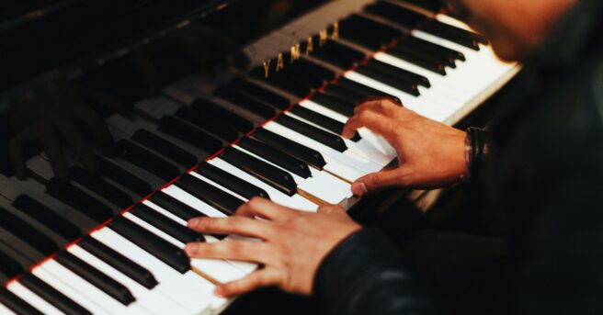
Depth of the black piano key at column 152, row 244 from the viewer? Estimated at 102.6 cm.
